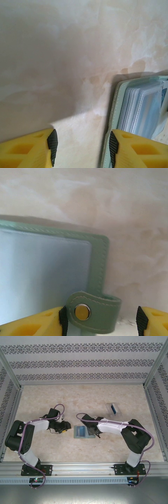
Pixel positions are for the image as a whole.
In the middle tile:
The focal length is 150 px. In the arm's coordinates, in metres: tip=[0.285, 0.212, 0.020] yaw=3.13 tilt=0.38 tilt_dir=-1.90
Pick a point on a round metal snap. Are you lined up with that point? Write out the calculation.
Round metal snap: at (81, 311)
Going straight down, the gripper lands at: (102, 314)
Error right in the picture ≈ -0.013 m
Error up in the picture ≈ 0.002 m
Picture right, in the arm's axes = (cos(yaw), sin(yaw)) = (cos(3.13), sin(3.13)) = (-1.000, 0.012)
Picture up, in the arm's axes = (-sin(yaw), cos(yaw)) = (-0.012, -1.000)
Move = error right × picture right + error up × picture up = -0.013 × (-1.000, 0.012) + 0.002 × (-0.012, -1.000) = (0.013, -0.002) m
New position = tip + move = (0.285, 0.212) + (0.013, -0.002) = (0.298, 0.210) m
Length of the move = √(0.013² + (-0.002)²) = 0.013 m
Lined up (within 0.02 m)? 0.013 < 0.02, so yes
